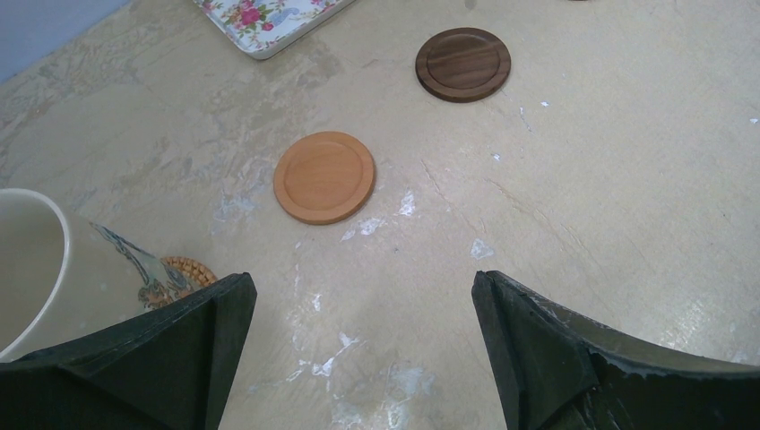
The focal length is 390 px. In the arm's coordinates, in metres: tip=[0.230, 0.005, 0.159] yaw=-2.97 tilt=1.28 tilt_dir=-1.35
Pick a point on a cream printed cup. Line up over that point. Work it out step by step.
Cream printed cup: pixel (82, 281)
Spot straight below the gripper: (405, 339)
Gap right in the image ~ -0.138 m
Gap up in the image ~ 0.009 m
Image right, in the arm's axes = (cos(yaw), sin(yaw)) = (cos(-2.97), sin(-2.97)) = (-0.985, -0.171)
Image up, in the arm's axes = (-sin(yaw), cos(yaw)) = (0.171, -0.985)
Move = gap right * image right + gap up * image up = -0.138 * (-0.985, -0.171) + 0.009 * (0.171, -0.985) = (0.137, 0.015) m
Target = tip + move = (0.230, 0.005) + (0.137, 0.015) = (0.367, 0.020) m
Length of the move = sqrt(0.137**2 + 0.015**2) = 0.138 m
Lined up before moving (within 0.02 m)? 0.138 >= 0.02, so no
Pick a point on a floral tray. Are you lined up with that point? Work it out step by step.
Floral tray: pixel (262, 24)
Spot straight below the gripper: (405, 339)
Gap right in the image ~ -0.151 m
Gap up in the image ~ 0.337 m
Image right, in the arm's axes = (cos(yaw), sin(yaw)) = (cos(-2.97), sin(-2.97)) = (-0.985, -0.171)
Image up, in the arm's axes = (-sin(yaw), cos(yaw)) = (0.171, -0.985)
Move = gap right * image right + gap up * image up = -0.151 * (-0.985, -0.171) + 0.337 * (0.171, -0.985) = (0.206, -0.306) m
Target = tip + move = (0.230, 0.005) + (0.206, -0.306) = (0.436, -0.301) m
Length of the move = sqrt(0.206**2 + (-0.306)**2) = 0.369 m
Lined up (within 0.02 m)? 0.369 >= 0.02, so no
